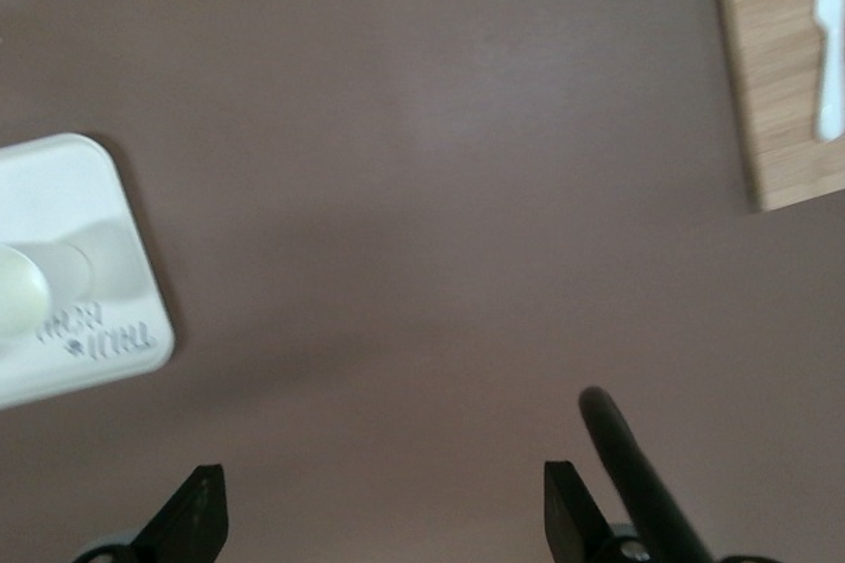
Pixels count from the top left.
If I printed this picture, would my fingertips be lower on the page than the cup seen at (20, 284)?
Yes.
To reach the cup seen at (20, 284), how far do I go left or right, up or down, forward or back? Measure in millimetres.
The move is 307 mm left, 20 mm up and 273 mm forward.
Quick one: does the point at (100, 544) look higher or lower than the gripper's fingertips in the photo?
The point at (100, 544) is lower in the photo.
